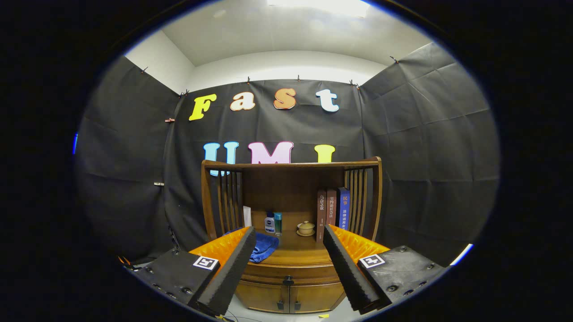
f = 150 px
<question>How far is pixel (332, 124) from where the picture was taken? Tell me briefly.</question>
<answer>Roughly 46.0 inches from the viewpoint.</answer>
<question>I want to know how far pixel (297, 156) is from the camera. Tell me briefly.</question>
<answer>Close to 44.0 inches.</answer>
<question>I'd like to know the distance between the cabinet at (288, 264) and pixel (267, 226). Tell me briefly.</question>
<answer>Roughly 13.1 inches in a straight line.</answer>
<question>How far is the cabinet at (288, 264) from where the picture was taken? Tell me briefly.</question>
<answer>Maybe 15.2 inches.</answer>
